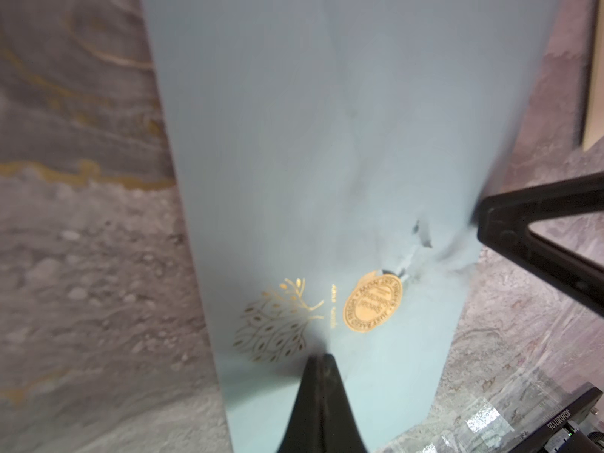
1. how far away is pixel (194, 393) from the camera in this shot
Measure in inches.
3.3
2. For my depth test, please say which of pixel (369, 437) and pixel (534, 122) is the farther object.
pixel (369, 437)
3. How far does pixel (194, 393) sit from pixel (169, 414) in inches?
0.4
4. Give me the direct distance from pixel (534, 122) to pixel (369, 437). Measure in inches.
6.4
